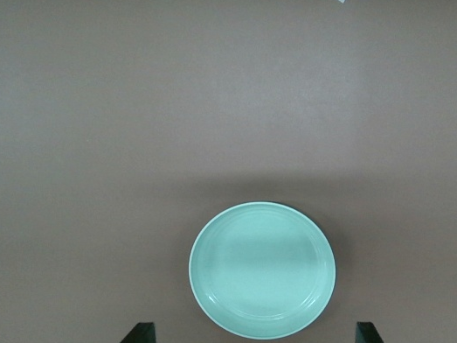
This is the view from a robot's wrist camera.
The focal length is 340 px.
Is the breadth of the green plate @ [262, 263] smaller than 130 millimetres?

no

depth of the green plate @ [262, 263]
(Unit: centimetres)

47.2 centimetres

